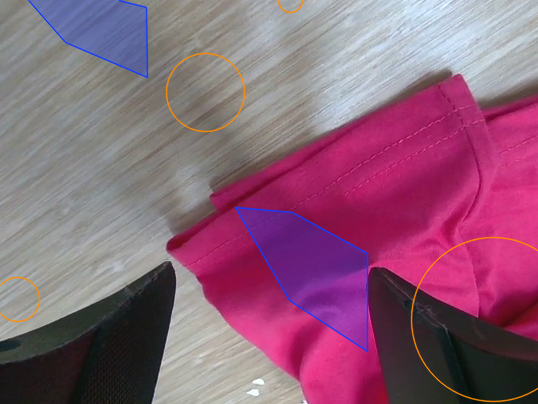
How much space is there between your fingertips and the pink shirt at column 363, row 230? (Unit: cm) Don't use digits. Four centimetres.
